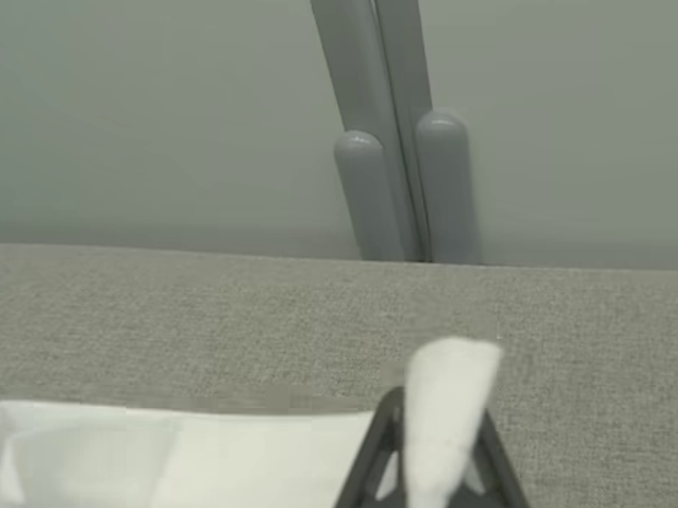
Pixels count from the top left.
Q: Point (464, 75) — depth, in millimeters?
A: 490mm
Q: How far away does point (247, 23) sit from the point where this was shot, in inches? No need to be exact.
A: 20in
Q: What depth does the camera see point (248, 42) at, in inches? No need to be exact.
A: 20in
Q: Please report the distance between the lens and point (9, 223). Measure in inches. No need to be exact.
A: 29in
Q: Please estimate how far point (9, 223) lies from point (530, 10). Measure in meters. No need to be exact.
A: 0.54m
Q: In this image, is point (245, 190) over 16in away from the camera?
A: yes
